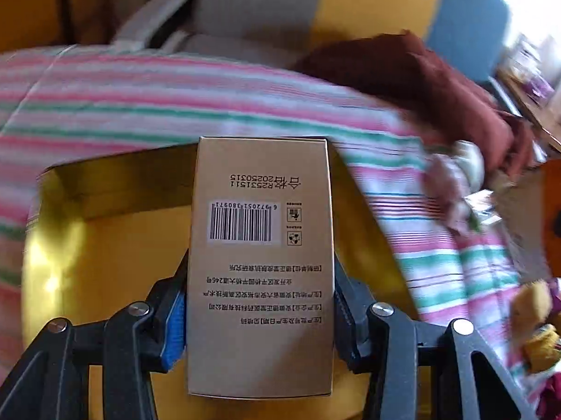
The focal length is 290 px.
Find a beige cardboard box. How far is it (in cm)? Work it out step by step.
Location: (260, 263)
Endpoints: (187, 268), (334, 269)
Size in the image = sqrt((334 - 187)^2 + (269 - 268)^2) = 147 px
Actual size ≈ 4.9 cm
Distance = focal length * actual size / size in the image = 290 * 4.9 / 147 = 9.7 cm
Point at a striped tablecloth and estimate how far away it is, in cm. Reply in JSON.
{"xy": [126, 96], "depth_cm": 32.4}
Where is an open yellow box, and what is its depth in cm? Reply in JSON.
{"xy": [126, 258], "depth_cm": 21.2}
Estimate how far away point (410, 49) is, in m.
0.400
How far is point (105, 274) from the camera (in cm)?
19.9
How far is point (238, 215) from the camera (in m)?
0.097
